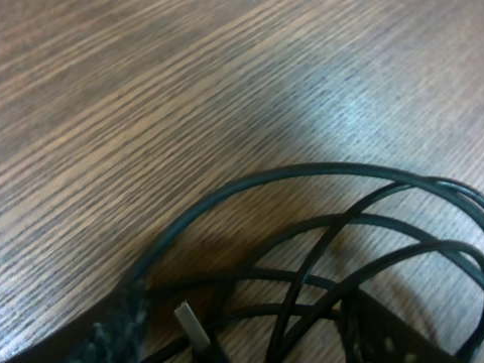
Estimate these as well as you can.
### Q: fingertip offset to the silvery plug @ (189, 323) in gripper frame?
Shift 0.7 in to the left, 0.4 in down and 0.0 in forward.

